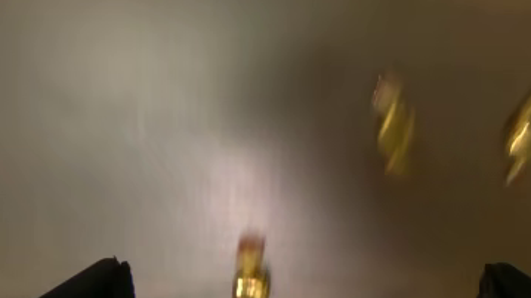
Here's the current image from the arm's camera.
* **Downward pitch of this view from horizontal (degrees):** 82°
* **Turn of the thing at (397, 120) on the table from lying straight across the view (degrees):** 84°
